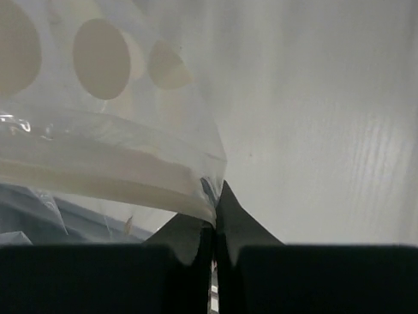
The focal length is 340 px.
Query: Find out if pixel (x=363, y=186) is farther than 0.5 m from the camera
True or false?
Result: false
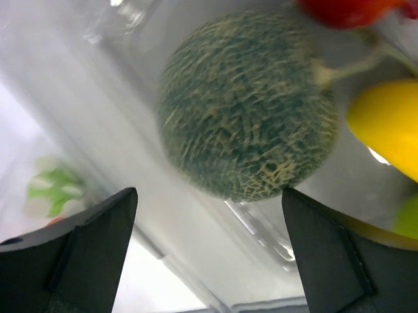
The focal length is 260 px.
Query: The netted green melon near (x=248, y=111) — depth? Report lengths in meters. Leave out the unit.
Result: 0.121
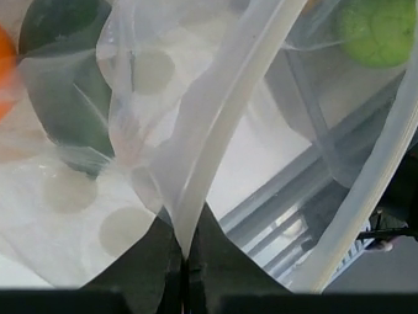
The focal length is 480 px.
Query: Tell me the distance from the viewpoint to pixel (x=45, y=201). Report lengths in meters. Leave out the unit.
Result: 0.322
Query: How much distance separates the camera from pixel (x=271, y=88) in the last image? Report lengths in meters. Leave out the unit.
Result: 0.411
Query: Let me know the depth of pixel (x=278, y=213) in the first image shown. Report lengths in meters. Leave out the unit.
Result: 0.305
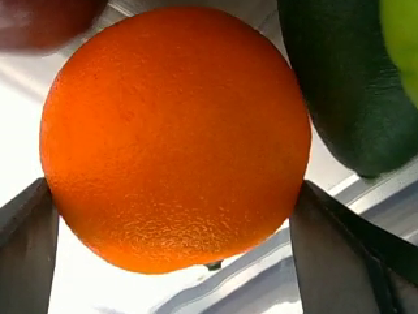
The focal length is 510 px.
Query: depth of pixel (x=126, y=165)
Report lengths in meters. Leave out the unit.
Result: 0.121
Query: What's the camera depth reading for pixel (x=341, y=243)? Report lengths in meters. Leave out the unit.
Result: 0.105
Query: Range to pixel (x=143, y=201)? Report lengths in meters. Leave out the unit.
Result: 0.122
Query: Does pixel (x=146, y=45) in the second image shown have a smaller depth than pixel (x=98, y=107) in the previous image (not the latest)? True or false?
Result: true
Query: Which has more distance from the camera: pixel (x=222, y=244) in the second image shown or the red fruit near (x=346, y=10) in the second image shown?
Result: pixel (x=222, y=244) in the second image shown
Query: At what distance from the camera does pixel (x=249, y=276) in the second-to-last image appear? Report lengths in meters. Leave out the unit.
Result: 0.086
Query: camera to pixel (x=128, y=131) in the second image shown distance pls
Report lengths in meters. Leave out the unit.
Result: 0.322
